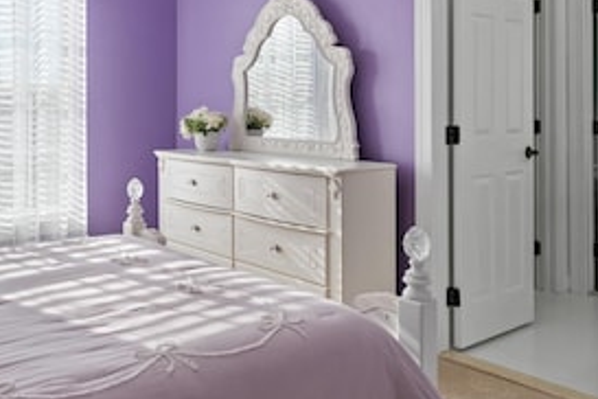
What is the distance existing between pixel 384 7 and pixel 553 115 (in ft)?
5.98

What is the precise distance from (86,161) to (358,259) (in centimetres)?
188

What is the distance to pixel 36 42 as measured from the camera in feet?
12.9

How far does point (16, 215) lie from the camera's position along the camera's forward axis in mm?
3945

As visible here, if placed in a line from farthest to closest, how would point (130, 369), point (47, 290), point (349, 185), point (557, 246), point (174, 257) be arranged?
point (557, 246) → point (349, 185) → point (174, 257) → point (47, 290) → point (130, 369)

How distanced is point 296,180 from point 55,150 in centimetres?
161

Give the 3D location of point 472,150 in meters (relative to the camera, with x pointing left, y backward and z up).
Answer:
(-0.84, -3.73, 0.26)

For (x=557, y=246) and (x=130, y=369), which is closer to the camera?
(x=130, y=369)

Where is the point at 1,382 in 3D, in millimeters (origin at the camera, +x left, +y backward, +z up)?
(582, -1352, -357)

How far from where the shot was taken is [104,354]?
1.53 metres

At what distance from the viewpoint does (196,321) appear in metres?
1.78

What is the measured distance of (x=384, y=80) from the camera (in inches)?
146

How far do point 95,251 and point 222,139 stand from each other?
1989mm

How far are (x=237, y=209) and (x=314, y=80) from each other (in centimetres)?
85

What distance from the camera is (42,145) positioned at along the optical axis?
4039 mm

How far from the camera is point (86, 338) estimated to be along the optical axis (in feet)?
5.37

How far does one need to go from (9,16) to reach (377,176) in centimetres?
225

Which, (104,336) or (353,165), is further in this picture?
(353,165)

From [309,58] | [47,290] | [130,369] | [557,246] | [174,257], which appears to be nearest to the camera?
[130,369]

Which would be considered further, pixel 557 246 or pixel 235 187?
pixel 557 246

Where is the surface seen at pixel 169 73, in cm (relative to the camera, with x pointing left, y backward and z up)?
(90, -477, 87)

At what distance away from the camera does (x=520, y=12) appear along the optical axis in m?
4.01

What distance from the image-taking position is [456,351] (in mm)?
3813
